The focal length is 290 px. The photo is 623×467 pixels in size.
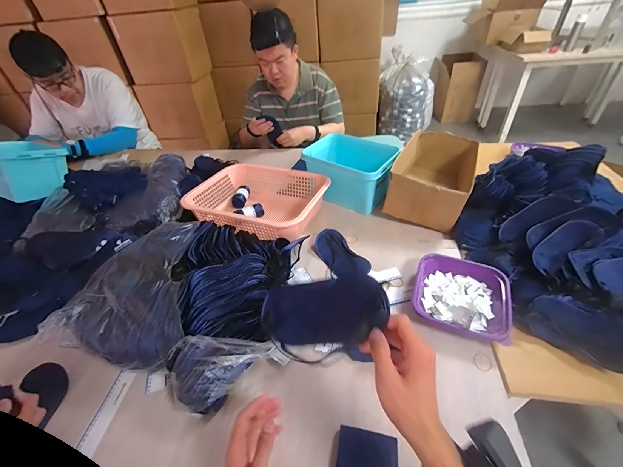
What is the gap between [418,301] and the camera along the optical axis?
2.032 ft

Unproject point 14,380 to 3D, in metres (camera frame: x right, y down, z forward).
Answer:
(-0.588, 0.290, 0.566)

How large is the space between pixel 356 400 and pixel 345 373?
0.155 feet

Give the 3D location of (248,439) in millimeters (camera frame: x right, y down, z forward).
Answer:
(-87, 286, 397)

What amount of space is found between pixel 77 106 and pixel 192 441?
173.6 centimetres

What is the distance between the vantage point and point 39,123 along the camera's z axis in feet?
5.004

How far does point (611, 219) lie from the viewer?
0.626 meters

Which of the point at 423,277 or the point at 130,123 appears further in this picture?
the point at 130,123

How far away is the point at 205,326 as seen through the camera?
0.538 meters

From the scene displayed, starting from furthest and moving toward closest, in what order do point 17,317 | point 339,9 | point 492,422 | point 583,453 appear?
point 339,9, point 583,453, point 17,317, point 492,422

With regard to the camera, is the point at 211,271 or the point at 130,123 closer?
the point at 211,271

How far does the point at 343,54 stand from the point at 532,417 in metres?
2.552

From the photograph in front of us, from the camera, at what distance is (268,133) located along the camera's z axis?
1.251 metres

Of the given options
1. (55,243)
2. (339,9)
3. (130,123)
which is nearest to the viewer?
(55,243)

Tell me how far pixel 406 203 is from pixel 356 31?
2.062 meters

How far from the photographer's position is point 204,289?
1.935 ft

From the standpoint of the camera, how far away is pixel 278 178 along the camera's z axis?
1028mm

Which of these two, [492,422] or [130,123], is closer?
[492,422]

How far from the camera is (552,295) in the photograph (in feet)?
1.911

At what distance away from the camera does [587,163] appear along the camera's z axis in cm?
72.0

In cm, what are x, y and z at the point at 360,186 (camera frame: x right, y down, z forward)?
(14.5, -14.0, 84.7)

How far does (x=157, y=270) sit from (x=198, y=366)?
239 millimetres

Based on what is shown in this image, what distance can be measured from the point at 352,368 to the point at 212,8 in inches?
107.17
